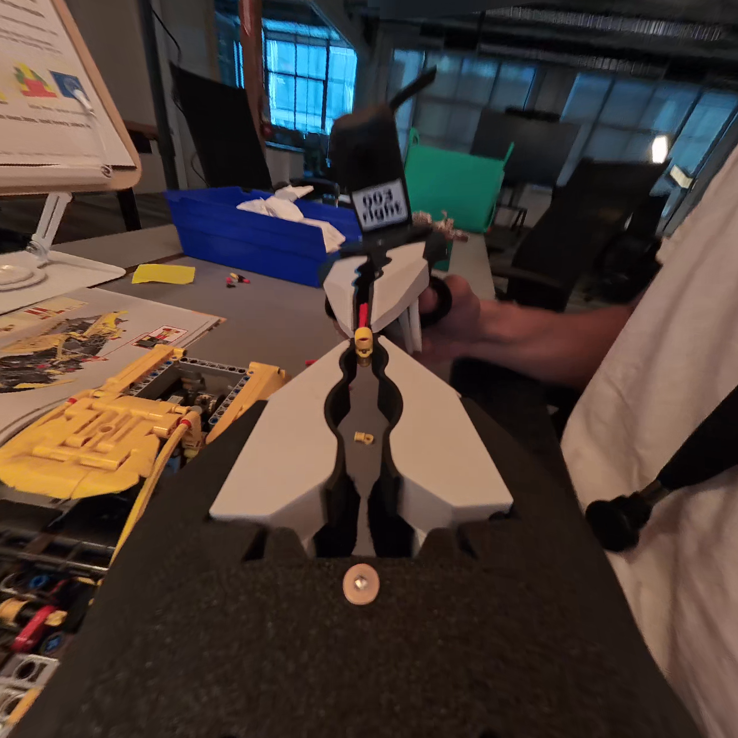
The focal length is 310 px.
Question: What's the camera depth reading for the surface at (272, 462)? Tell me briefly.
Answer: It's 7.5 cm away.

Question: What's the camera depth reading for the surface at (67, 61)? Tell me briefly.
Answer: It's 36.1 cm away.

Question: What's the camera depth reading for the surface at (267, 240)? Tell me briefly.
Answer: It's 50.3 cm away.

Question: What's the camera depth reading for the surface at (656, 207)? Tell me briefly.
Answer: It's 262.2 cm away.

